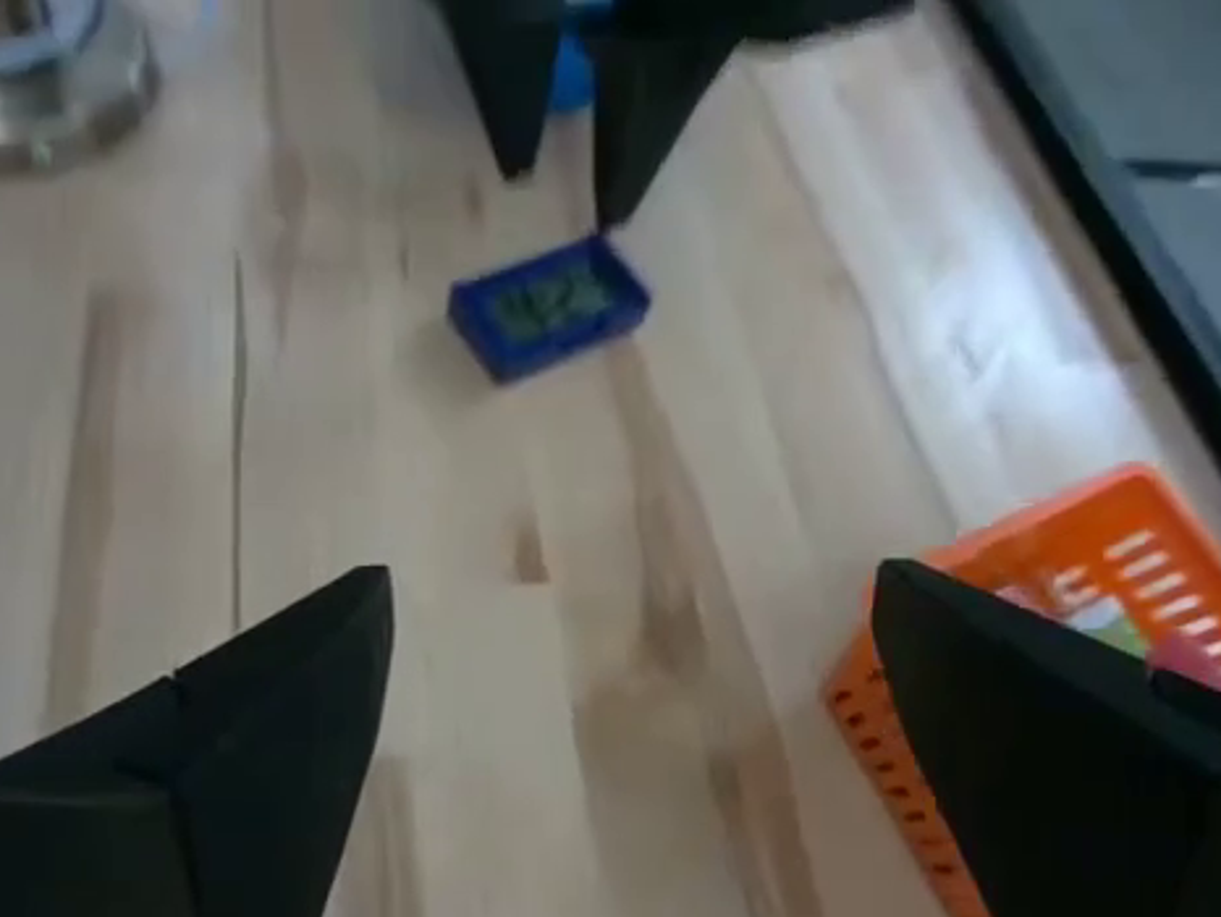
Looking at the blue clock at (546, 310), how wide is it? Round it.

Roughly 4 cm.

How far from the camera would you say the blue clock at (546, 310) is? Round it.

29 cm or so.

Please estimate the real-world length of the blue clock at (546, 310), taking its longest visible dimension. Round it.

6 cm, roughly.

